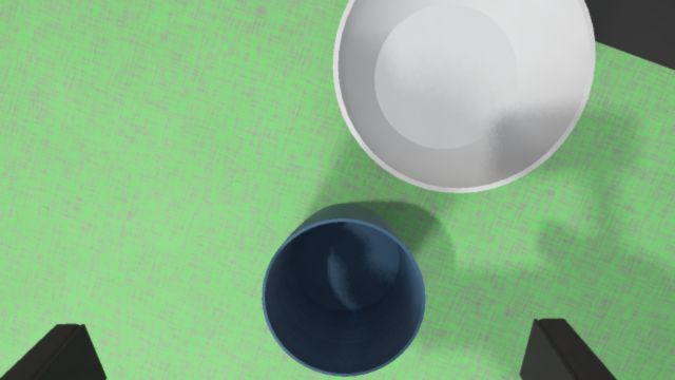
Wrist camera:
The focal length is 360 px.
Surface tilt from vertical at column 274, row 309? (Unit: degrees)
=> 1
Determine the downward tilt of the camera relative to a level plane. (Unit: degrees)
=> 84
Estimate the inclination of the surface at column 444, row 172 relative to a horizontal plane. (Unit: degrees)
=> 58
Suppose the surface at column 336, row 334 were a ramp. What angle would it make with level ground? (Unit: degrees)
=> 88
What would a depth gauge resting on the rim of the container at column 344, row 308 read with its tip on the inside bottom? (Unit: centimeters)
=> 7
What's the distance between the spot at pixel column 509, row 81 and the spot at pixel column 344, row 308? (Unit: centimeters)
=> 18
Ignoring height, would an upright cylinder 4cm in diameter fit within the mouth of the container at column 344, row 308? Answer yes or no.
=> Yes.
